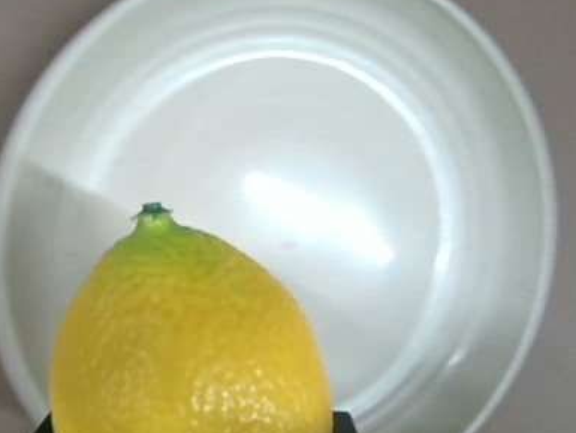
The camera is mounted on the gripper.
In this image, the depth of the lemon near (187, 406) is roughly 0.104 m.
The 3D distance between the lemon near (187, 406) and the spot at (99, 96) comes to 0.109 m.
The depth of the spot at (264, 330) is 0.116 m.
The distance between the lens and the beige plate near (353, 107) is 0.203 m.
